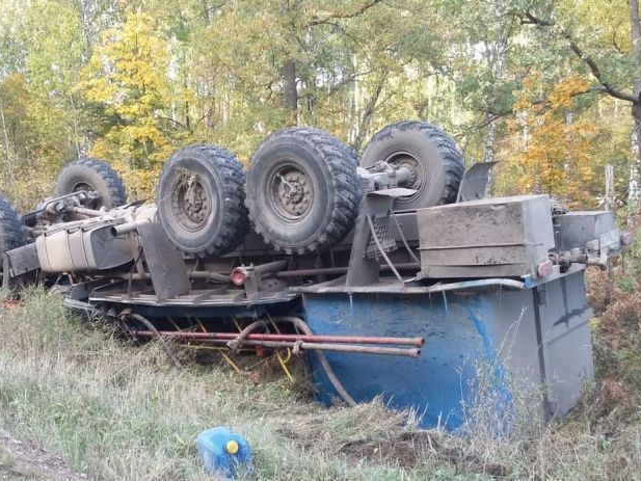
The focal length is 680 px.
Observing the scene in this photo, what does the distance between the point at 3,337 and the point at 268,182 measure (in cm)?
288

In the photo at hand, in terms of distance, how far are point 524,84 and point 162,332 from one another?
24.5 feet

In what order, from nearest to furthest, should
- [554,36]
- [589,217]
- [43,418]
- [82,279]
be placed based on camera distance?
[43,418], [589,217], [82,279], [554,36]

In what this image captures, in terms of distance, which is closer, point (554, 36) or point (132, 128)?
point (554, 36)

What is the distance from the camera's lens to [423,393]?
4713mm

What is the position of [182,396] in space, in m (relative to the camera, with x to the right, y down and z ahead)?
(-0.98, 1.10, 4.78)

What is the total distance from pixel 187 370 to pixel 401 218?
2.26 m

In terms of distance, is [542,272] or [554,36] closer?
[542,272]

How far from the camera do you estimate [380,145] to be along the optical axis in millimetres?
6108

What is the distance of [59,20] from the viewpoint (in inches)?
827

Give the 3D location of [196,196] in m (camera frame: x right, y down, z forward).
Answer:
(-1.03, -0.36, 5.61)

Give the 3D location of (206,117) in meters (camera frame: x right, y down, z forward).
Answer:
(-3.04, -3.27, 18.04)

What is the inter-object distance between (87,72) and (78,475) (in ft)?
47.1

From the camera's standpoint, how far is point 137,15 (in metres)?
15.2

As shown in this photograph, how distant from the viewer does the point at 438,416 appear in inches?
183

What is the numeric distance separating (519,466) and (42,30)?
2167 cm

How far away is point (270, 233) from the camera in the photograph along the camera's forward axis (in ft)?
16.8

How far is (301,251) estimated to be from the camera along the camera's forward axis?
16.4 feet

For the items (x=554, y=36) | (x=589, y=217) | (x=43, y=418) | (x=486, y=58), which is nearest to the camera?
(x=43, y=418)

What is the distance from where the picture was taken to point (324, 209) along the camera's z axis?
15.8ft

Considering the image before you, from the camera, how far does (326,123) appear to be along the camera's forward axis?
1679 cm

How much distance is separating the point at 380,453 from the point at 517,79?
31.9ft

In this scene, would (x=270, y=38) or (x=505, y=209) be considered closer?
(x=505, y=209)
